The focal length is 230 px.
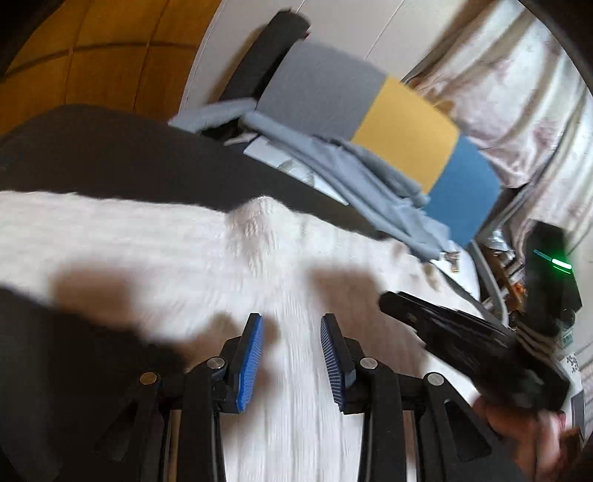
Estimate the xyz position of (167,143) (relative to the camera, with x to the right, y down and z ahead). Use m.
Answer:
(-0.160, -0.147, 0.235)

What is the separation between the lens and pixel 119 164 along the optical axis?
0.592ft

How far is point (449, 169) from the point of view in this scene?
731 mm

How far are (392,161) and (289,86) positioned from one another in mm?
486

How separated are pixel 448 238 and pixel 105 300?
2.971ft

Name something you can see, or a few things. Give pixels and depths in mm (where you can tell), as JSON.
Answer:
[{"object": "white knitted sweater", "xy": [155, 241]}, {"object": "black table", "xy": [111, 148], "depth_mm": 187}, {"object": "pale curtain", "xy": [519, 93]}]

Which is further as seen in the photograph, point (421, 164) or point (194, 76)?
point (194, 76)

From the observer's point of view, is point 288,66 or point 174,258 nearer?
point 174,258

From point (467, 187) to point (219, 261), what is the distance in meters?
1.077

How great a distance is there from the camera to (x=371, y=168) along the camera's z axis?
0.681 metres

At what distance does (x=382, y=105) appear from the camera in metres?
0.662

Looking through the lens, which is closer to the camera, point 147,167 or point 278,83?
point 147,167

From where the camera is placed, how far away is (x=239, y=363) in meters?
0.073

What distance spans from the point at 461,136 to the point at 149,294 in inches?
43.93

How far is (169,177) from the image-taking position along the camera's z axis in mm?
201

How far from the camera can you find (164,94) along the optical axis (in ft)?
2.584

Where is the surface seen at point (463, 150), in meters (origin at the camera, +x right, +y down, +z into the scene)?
(0.737, -0.461, 0.687)

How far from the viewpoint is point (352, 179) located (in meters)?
0.605
